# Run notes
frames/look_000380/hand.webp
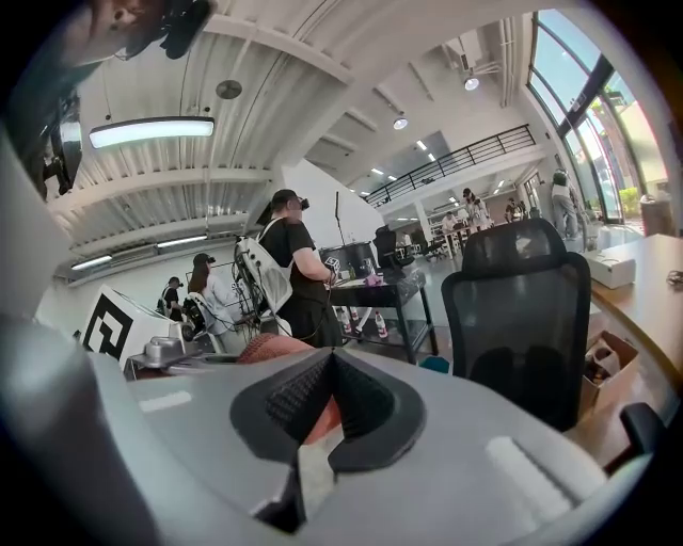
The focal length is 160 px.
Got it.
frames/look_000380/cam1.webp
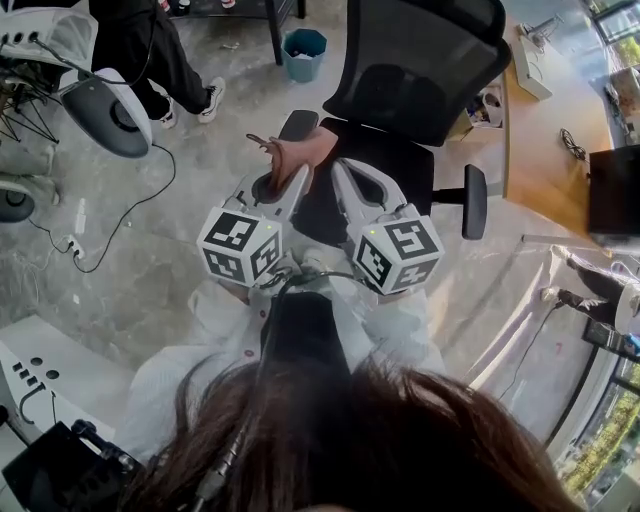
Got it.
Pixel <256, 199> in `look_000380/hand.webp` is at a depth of 2.92 m.
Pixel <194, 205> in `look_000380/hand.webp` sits 2.39 m from the camera.
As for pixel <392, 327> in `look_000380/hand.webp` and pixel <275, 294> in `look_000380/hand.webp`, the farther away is pixel <392, 327> in `look_000380/hand.webp`.
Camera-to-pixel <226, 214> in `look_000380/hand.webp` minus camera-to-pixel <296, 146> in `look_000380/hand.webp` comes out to 1.50 m.
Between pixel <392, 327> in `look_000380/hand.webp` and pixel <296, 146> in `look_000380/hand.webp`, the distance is 2.36 m.
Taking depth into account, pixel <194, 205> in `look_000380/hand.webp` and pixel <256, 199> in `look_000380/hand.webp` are 1.26 m apart.
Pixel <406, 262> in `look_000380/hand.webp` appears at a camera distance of 2.58 m.
